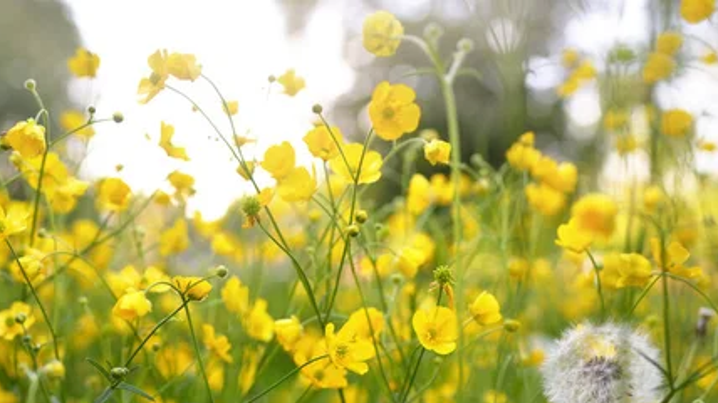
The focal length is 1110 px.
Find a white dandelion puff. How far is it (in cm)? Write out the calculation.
Location: (603, 371)
Edges: (542, 375), (660, 370)
Size in pixels = sqrt((660 - 542)^2 + (375 - 370)^2) = 118 px
True size ≈ 4.0 cm
Depth = focal length * true size / size in pixels = 1110 * 4.0 / 118 = 37.6 cm
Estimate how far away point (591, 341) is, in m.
0.38
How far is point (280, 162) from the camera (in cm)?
37.1
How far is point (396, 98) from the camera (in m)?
0.37
